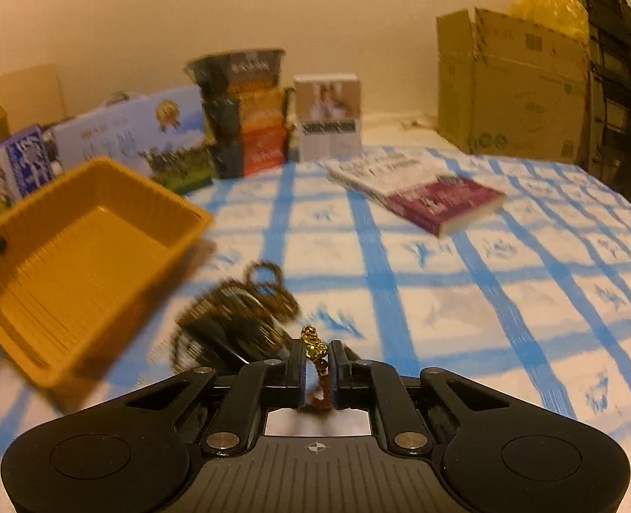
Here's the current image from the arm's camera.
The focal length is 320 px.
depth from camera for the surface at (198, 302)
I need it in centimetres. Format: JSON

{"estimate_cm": 29.6}

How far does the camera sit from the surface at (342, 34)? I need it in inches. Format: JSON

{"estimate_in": 38.2}

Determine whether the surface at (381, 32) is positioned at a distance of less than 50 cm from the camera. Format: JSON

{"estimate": false}

